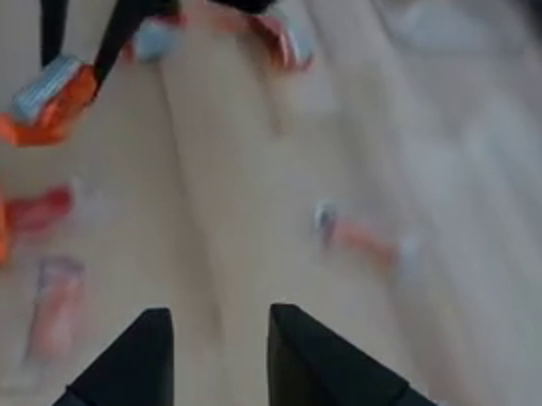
quick q: pixel (x=85, y=153) under 20 centimeters from the cam? Write 1 for yes and 0 for no.
Answer: 0
Can you measure pixel (x=85, y=153) to pixel (x=367, y=121)? Roughly is fine.
Answer: approximately 22 centimeters
Say which is nearer to the lens: pixel (x=539, y=397) or pixel (x=367, y=121).
Answer: pixel (x=539, y=397)
Which one is less deep in the scene, pixel (x=281, y=373) or pixel (x=319, y=311)?
Answer: pixel (x=281, y=373)
how far away is pixel (x=141, y=145) from the camera in this shot
Roughly is fine.
Answer: approximately 40 centimeters
